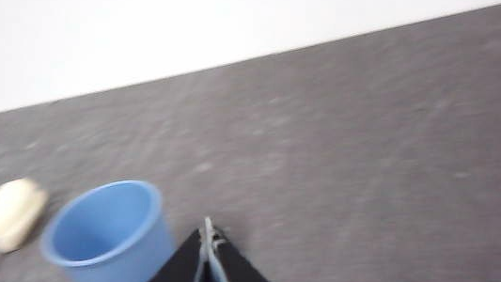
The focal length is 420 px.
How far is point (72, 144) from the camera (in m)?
0.68
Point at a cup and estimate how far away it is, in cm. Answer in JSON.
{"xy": [108, 238], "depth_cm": 33.6}
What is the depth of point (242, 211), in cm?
41.9
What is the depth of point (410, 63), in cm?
56.4
